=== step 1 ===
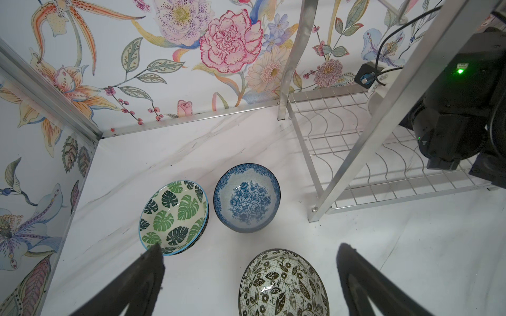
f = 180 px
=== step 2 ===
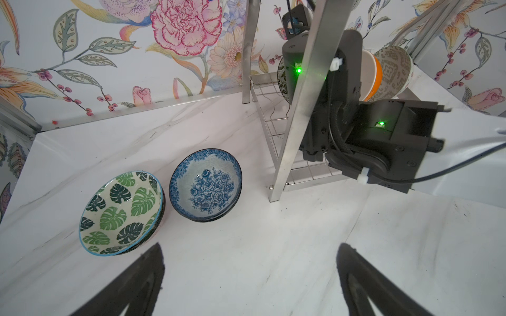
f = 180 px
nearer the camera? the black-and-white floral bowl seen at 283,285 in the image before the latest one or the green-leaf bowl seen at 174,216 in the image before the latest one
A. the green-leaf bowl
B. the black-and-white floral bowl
B.
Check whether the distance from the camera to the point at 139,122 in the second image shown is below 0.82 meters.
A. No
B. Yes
B.
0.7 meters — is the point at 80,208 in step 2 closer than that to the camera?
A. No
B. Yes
B.
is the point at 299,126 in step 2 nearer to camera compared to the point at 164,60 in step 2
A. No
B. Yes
B.
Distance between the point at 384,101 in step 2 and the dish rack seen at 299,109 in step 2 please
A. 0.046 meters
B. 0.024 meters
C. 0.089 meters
C.
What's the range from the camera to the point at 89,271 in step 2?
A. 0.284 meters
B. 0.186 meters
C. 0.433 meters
A.
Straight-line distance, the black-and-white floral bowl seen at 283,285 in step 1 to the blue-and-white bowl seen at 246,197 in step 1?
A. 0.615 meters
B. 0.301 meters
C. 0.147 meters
C.
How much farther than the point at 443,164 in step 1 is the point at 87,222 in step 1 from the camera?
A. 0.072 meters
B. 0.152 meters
B.
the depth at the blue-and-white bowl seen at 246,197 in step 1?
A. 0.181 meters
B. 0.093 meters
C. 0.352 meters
C.
